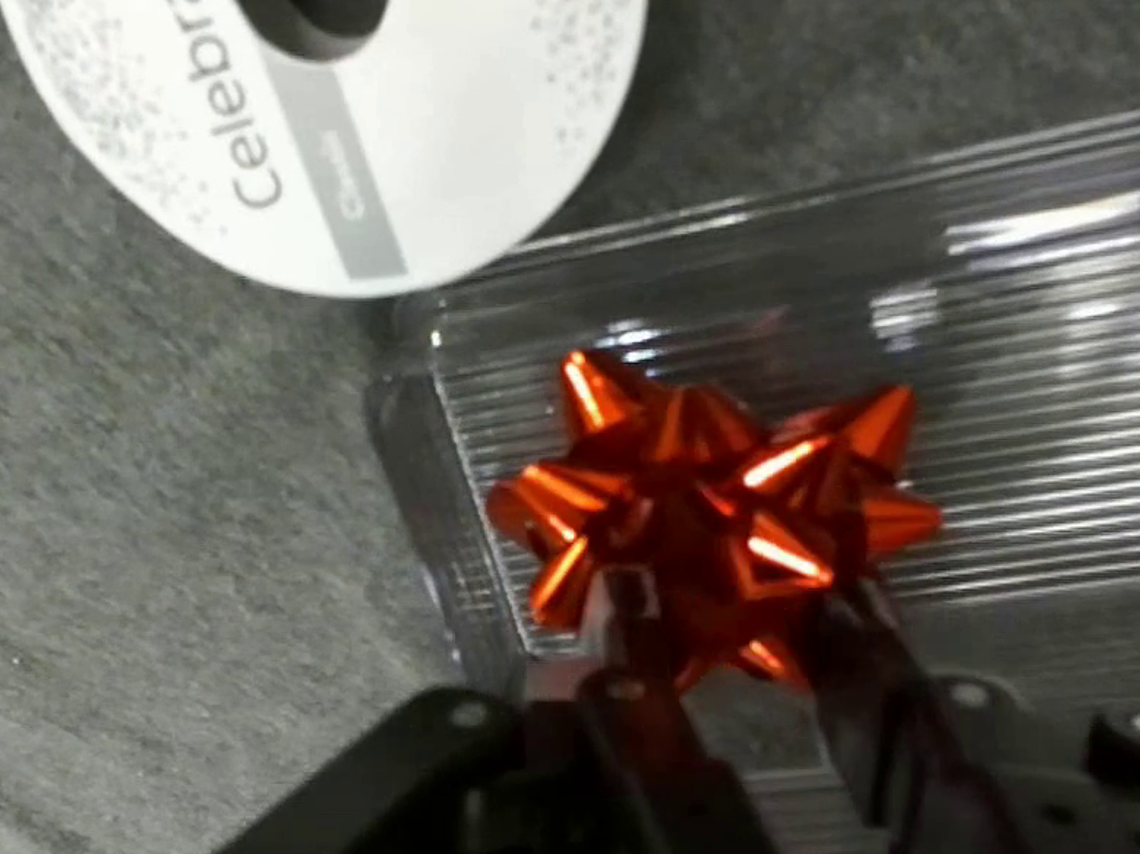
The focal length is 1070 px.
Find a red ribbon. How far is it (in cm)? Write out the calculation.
Location: (710, 492)
Edge pixels: (487, 503), (892, 553)
Size in pixels = sqrt((892 - 487)^2 + (553 - 503)^2) = 408 px
Physical size ≈ 6.4 cm
Depth = focal length * physical size / size in pixels = 1070 * 6.4 / 408 = 16.8 cm
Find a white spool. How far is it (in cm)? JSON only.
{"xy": [330, 161], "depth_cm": 14.3}
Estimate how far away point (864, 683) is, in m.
0.147
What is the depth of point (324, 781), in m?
0.107
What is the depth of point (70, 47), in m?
0.139
